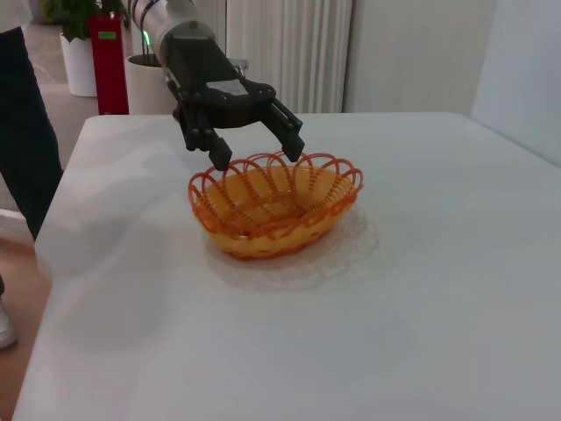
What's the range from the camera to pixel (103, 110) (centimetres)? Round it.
Roughly 288 centimetres
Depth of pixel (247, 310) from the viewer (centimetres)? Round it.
Roughly 39 centimetres
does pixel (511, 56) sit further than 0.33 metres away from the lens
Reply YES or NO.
YES
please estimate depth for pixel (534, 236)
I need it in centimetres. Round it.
Roughly 51 centimetres
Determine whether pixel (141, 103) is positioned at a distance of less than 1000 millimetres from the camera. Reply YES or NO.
NO
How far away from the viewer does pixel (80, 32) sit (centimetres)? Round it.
Roughly 290 centimetres
